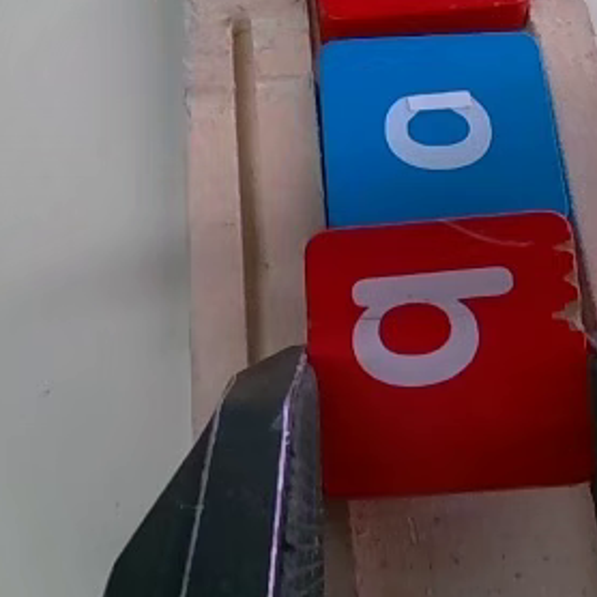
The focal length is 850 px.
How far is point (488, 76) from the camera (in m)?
0.116
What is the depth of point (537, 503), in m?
0.101
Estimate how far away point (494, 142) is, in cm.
11.3
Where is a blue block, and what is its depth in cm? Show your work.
Location: (437, 123)
Opposite edges: (323, 134), (552, 123)
Size in pixels = √((552 - 323)² + (134 - 123)²) = 229 px
True size ≈ 3.1 cm
Distance = focal length · true size / size in pixels = 850 · 3.1 / 229 = 11.5 cm
